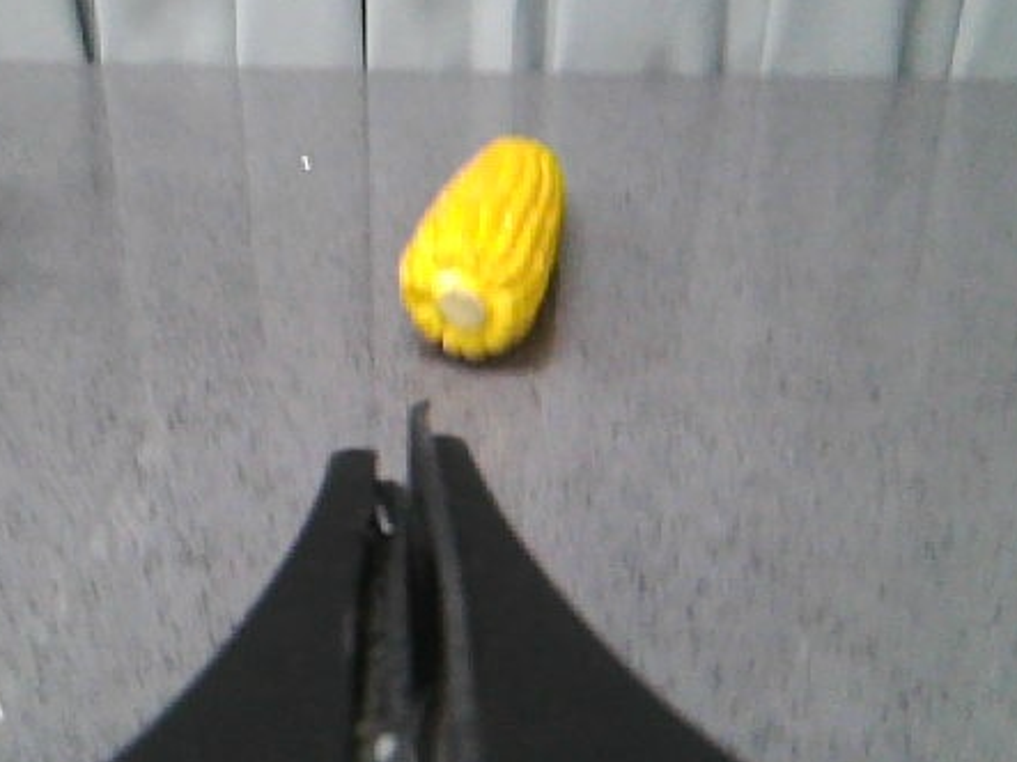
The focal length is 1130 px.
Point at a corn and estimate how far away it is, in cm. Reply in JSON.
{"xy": [476, 260], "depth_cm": 38.7}
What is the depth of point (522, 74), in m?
0.78
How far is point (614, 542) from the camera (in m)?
0.31
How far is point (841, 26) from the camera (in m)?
0.74
